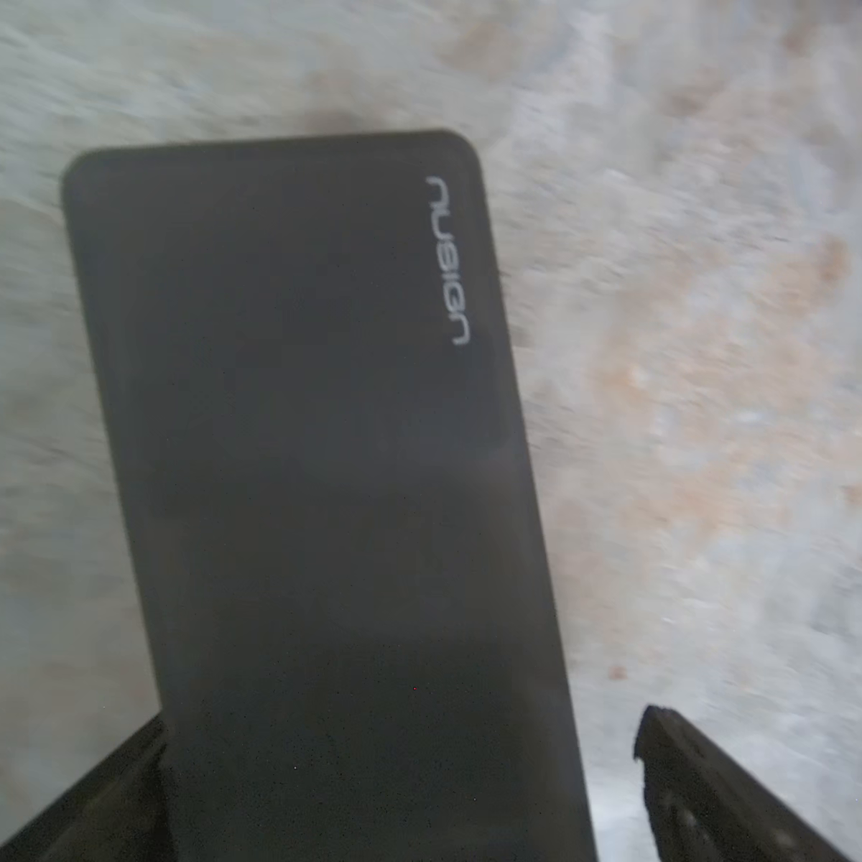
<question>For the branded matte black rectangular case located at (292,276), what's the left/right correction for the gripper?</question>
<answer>0.9 in left, roughly.</answer>
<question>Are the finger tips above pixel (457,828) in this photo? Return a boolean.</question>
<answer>True.</answer>
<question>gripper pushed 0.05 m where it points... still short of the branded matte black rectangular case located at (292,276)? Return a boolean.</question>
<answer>false</answer>
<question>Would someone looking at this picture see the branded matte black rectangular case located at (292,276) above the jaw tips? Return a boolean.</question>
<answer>True.</answer>
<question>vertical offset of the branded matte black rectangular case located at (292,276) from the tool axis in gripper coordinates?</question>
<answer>It's 3.0 in up in the gripper's frame.</answer>
